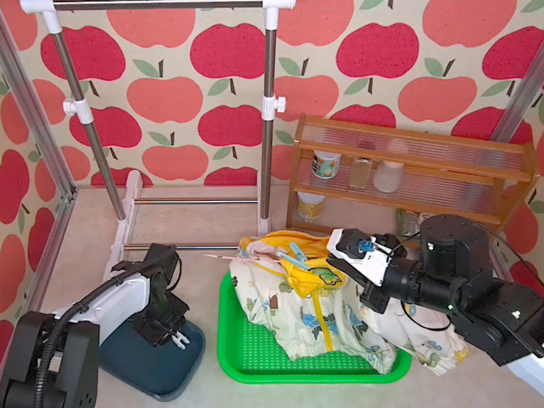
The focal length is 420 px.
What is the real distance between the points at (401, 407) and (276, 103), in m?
0.65
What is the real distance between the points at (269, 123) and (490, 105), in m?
0.61
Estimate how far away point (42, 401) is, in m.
0.43
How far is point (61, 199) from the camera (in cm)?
126.6
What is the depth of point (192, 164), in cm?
121.9
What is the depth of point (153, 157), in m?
1.19
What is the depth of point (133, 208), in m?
1.15
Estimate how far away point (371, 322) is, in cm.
67.5
